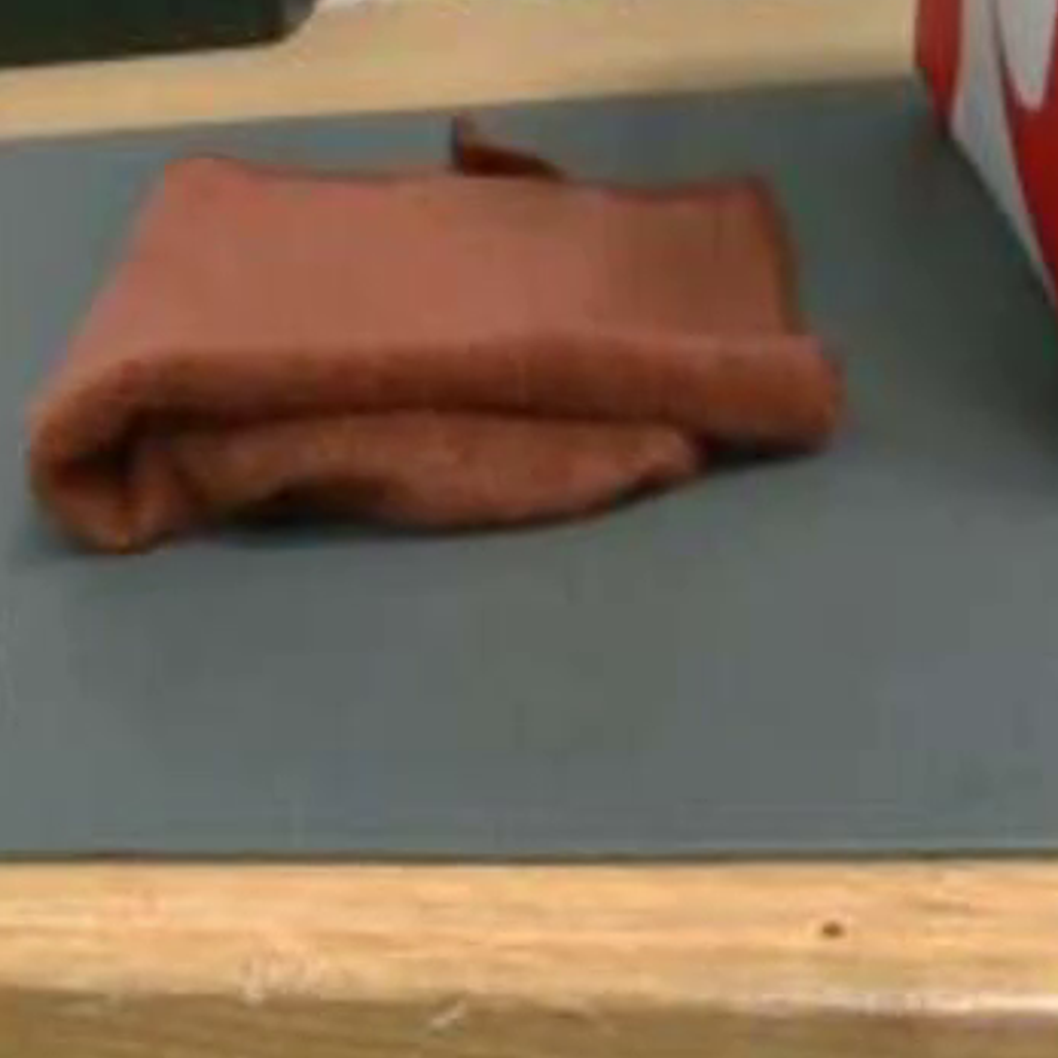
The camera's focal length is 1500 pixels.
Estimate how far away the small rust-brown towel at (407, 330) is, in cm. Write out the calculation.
Actual size ~ 15.7 cm
Opposite edges: (69, 353), (793, 304)
Size in the image = sqrt((793 - 69)**2 + (353 - 304)**2) = 726 px
Distance = focal length * actual size / size in the image = 1500 * 15.7 / 726 = 32.4 cm
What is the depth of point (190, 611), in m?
0.278
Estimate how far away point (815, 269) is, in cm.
39.2
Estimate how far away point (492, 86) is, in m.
0.615
